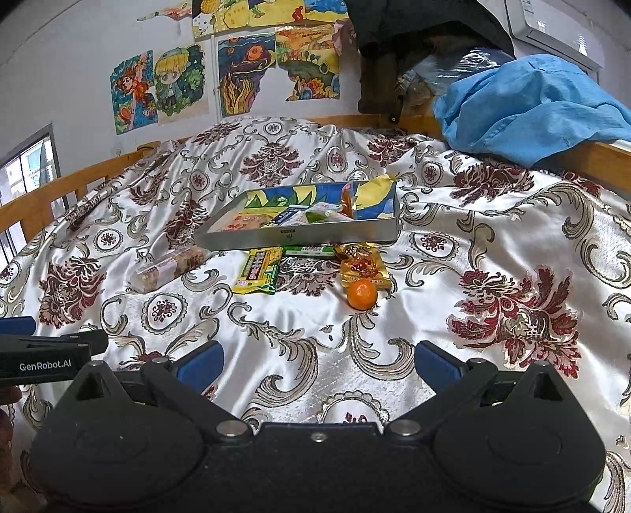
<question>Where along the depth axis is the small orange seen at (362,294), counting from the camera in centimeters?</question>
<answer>roughly 31.8 centimeters</answer>
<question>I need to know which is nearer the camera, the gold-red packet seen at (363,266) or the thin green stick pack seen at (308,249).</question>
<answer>the gold-red packet</answer>
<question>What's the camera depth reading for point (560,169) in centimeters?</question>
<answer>roughly 31.9 centimeters</answer>
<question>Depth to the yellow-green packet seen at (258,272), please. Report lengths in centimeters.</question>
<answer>roughly 40.0 centimeters</answer>
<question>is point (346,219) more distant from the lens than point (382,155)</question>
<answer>no</answer>
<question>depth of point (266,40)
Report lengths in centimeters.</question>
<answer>roughly 97.7 centimeters</answer>
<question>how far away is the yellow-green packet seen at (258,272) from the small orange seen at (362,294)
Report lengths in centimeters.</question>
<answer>roughly 15.5 centimeters</answer>
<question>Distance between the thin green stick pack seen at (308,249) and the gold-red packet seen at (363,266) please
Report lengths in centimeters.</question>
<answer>roughly 10.2 centimeters</answer>
